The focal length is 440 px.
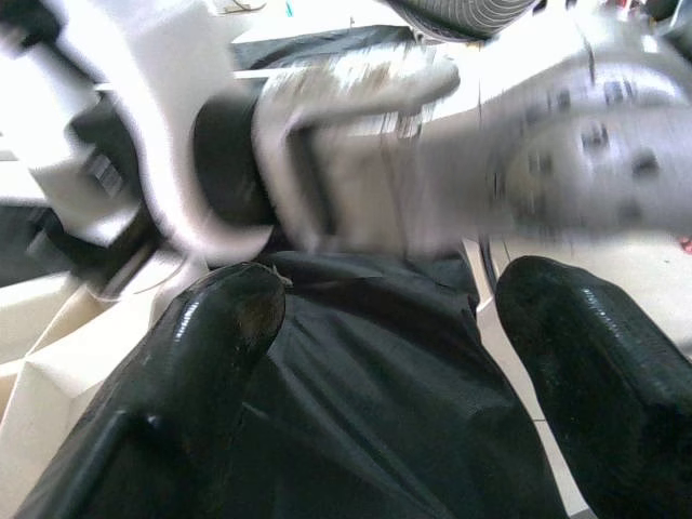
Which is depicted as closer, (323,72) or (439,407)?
(323,72)

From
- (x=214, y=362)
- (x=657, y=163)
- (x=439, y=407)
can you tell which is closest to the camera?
(x=214, y=362)

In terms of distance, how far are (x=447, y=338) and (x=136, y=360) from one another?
24.2cm

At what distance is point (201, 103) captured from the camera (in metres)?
0.103

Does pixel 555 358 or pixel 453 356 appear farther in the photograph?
pixel 453 356

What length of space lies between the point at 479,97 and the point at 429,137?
0.045 feet

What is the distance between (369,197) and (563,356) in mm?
57

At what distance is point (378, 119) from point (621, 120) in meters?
0.051

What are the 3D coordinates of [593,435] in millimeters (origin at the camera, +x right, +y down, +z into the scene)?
(37, 27, 66)

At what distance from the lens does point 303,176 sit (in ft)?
0.346

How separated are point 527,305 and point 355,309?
0.218 m

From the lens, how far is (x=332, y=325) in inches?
11.56

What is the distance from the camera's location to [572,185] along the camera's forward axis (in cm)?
9.7

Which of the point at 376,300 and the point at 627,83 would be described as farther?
the point at 376,300

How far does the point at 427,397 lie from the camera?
0.260 m

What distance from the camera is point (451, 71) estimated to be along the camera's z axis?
101mm

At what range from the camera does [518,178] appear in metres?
0.102

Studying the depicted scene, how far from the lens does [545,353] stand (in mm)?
79

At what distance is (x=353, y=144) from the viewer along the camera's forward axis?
100 mm

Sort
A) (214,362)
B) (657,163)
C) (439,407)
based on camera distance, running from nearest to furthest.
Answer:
(214,362) < (657,163) < (439,407)

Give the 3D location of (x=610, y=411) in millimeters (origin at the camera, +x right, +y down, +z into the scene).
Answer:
(37, 22, 62)

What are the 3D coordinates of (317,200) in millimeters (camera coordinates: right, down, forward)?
(-8, -14, 109)

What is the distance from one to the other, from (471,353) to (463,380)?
0.064 feet
